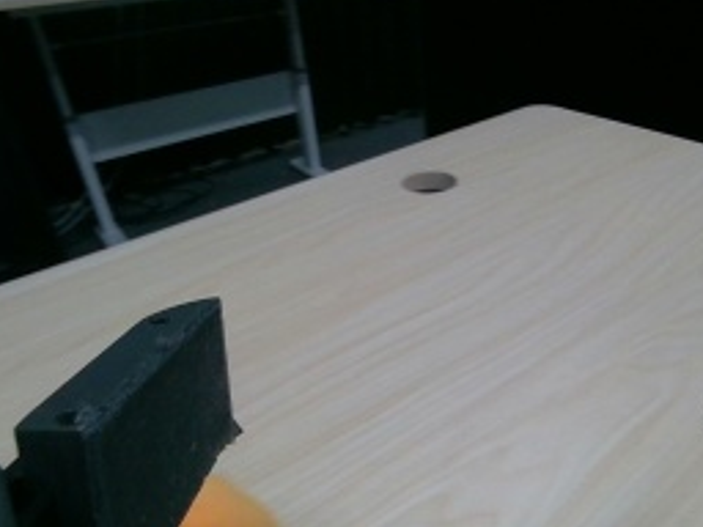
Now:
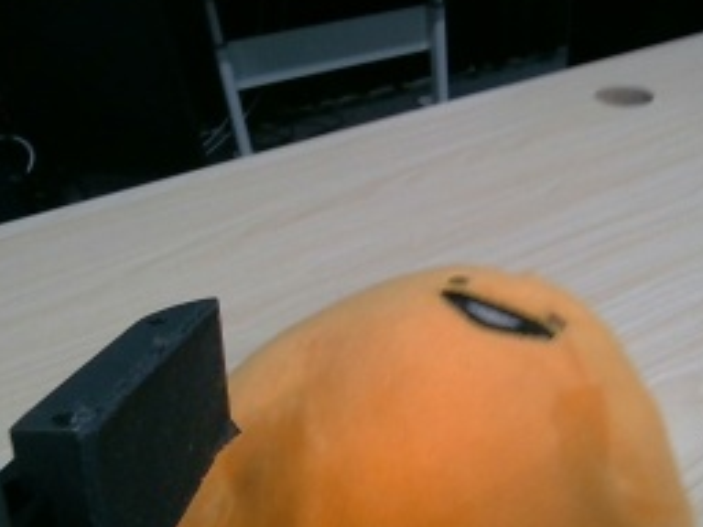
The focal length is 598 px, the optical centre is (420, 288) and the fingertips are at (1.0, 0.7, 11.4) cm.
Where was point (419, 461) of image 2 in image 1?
out of view
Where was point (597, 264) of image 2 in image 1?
[374, 375]
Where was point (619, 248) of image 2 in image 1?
[398, 354]
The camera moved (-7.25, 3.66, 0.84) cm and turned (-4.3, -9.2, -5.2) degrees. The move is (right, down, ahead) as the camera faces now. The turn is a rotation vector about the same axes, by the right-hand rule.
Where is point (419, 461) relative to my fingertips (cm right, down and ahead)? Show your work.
Match in image 1: out of view, so can't triangulate
Depth ≈ 9.3 cm
Right of the camera = (x − centre x) × depth / focal length = (419 − 420) × 9.3 / 598 = 0.0 cm
Down from the camera = (y − centre y) × depth / focal length = (461 − 288) × 9.3 / 598 = 2.7 cm
From the fingertips = (right, down, depth) − fingertips = (0.0, 2.7, 9.3) − (1.0, 0.7, 11.4) = (-1.0, 2.0, -2.1) cm
Between the fingers? maybe
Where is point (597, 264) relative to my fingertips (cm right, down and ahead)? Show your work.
Match in image 1: (374, 375)
Lens distortion: small
Corrected for the turn = (374, 375) rotated by (4.3, 9.2, 5.2) degrees = (465, 329)
Disparity in x = 465 − 597 = -132 px
Pixels from centre = 465 − 420 = 45 px
Depth = (focal length × move right − pixels from centre × move ahead) / disparity = (598 × (-7.25) − 45 × 0.84) / (-132) = (-4335.5 − 37.8) / (-132) = -4373.3 / (-132) = 33.1 cm
Right of the camera = (x − centre x) × depth / focal length = (597 − 420) × 33.1 / 598 = 9.8 cm
Down from the camera = (y − centre y) × depth / focal length = (264 − 288) × 33.1 / 598 = -1.3 cm
From the fingertips = (right, down, depth) − fingertips = (9.8, -1.3, 33.1) − (1.0, 0.7, 11.4) = (8.8, -2.0, 21.7) cm
Between the fingers? no
